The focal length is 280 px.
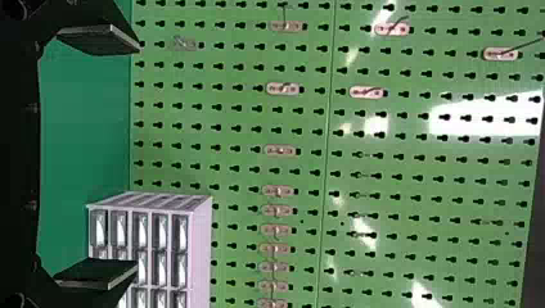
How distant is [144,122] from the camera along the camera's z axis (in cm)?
70.0

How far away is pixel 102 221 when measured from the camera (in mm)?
557

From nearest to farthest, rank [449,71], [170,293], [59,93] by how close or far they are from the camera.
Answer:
[59,93] → [170,293] → [449,71]

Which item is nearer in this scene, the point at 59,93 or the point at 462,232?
the point at 59,93

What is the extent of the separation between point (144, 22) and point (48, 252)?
559mm

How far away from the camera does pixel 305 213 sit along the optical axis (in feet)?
2.279

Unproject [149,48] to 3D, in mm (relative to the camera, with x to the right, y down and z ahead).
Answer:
(-304, -269, 687)

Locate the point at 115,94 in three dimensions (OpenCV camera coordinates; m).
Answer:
(-0.365, -0.144, 0.642)

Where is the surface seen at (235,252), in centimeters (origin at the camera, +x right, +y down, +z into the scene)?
(-9.2, 24.8, 71.2)

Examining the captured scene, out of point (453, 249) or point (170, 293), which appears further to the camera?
point (453, 249)

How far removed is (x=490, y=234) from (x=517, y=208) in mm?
87

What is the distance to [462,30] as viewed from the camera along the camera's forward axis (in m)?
0.639

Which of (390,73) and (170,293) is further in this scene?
(390,73)

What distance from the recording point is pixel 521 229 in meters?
0.667

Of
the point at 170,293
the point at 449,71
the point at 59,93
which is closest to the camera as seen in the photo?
the point at 59,93

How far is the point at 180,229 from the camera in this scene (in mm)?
554

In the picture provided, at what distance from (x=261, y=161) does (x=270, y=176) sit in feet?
0.146

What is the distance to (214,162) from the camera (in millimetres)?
698

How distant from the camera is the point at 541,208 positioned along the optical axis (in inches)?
38.72

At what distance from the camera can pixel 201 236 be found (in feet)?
2.035

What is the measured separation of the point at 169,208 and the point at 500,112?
2.579ft

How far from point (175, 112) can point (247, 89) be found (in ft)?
0.624

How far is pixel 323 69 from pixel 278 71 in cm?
11.6
